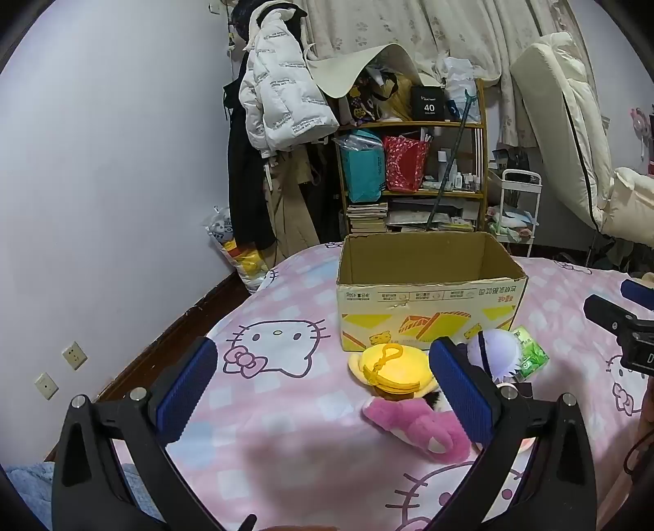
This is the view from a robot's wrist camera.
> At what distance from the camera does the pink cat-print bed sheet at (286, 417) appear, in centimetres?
25.5
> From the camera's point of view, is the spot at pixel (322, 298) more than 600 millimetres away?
No
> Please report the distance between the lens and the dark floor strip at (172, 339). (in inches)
38.8
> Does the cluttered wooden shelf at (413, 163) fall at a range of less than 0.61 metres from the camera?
No
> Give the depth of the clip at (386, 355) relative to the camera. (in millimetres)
268
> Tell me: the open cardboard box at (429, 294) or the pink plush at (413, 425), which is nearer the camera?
pink plush
